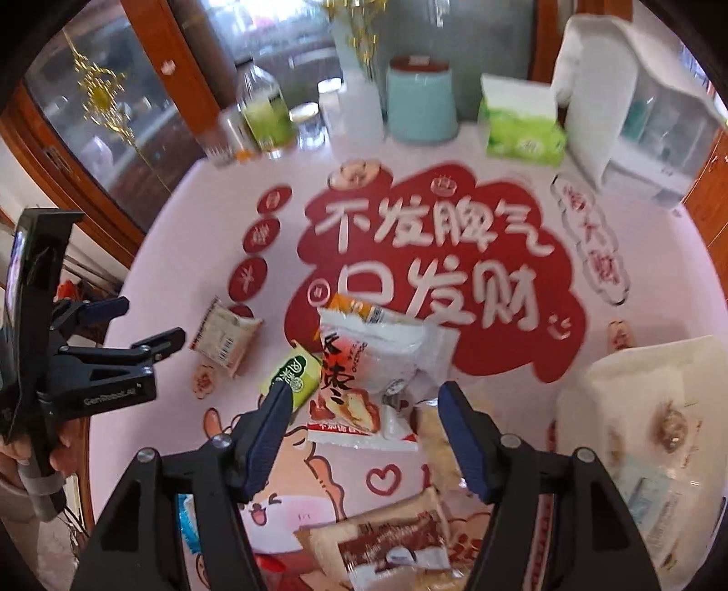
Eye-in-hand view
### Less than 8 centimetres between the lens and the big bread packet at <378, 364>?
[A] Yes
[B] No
B

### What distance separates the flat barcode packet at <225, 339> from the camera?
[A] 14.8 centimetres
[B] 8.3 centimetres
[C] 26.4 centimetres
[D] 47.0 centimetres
C

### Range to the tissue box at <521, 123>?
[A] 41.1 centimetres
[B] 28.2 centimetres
B

